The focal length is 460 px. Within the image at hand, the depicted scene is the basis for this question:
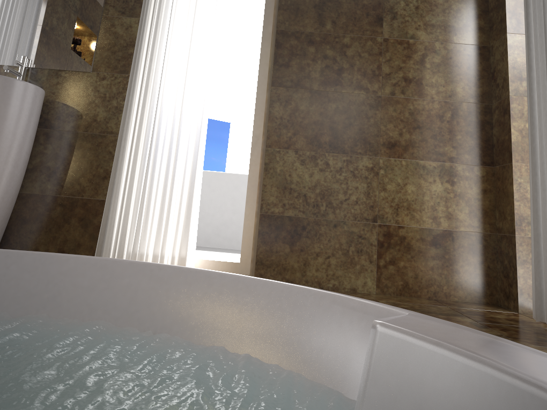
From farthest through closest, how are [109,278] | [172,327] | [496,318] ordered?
[496,318] > [109,278] > [172,327]

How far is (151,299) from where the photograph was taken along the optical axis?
1.15 m

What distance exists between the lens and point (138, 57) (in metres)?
2.55

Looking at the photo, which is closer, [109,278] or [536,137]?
[109,278]

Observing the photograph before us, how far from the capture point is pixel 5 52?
2586mm

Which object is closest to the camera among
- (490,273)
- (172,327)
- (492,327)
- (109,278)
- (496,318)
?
(172,327)

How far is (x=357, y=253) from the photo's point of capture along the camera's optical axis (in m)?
2.57

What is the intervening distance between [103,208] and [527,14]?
239 cm

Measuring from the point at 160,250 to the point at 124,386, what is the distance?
1.79 m

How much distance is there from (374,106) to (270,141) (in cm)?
63

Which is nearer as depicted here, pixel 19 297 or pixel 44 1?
pixel 19 297

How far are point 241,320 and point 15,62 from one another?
2.23 meters

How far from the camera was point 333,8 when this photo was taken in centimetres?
260

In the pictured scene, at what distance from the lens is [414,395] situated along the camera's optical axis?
26.6 inches

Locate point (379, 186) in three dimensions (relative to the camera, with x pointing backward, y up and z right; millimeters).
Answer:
(-2580, 103, 580)

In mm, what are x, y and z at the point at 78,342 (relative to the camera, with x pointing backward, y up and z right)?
(-974, -257, -376)

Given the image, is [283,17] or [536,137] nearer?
[536,137]

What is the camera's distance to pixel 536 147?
2077 mm

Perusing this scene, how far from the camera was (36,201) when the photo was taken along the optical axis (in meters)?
2.58

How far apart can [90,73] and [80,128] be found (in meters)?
0.33

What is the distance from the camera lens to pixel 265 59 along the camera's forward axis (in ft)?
8.85

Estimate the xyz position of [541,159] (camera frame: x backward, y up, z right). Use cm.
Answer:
(-202, 19, 116)

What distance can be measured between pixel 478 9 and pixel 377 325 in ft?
8.26
